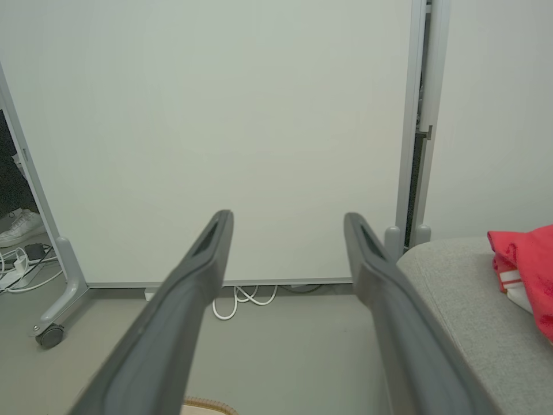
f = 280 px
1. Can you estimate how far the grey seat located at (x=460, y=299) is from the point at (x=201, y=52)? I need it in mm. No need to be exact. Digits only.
669
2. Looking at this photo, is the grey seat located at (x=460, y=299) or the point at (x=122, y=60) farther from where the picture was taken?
point at (x=122, y=60)
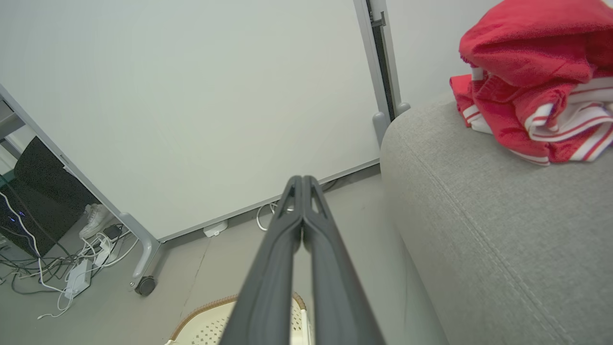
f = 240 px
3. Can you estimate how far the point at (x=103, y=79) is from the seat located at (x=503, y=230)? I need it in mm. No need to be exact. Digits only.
881
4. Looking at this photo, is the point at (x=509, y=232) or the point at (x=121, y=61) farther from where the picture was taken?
point at (x=121, y=61)
